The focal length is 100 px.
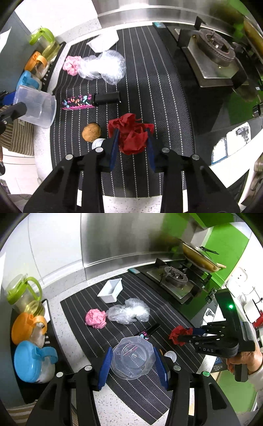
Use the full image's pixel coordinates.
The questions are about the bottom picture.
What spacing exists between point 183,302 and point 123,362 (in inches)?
13.15

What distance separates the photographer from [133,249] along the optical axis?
1.200 feet

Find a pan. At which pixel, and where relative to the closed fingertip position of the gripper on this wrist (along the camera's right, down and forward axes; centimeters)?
(198, 257), offset (39.4, -43.1, 27.3)

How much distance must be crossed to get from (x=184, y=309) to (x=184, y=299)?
0.050 meters

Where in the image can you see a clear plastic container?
[132,360]

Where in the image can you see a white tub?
[112,291]

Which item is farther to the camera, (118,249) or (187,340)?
(118,249)

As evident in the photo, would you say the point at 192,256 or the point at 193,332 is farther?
the point at 192,256

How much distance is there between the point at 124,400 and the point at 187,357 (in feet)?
0.648

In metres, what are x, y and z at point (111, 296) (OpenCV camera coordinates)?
(-0.055, -0.071, 0.257)

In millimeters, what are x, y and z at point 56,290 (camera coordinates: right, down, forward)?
(-265, -116, 265)

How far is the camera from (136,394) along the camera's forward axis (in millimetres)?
181

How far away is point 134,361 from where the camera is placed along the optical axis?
10.0 cm

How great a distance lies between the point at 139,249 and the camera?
1.262ft

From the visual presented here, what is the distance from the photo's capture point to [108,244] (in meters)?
0.277

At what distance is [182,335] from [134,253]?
41.1cm

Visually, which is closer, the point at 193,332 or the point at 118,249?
the point at 193,332

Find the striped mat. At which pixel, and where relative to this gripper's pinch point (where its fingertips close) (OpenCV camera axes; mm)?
(79, 311), offset (-154, -71, 131)

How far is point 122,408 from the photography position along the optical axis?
0.160 m

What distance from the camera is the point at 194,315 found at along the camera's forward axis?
0.322 meters

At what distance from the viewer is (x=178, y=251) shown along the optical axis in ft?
1.887
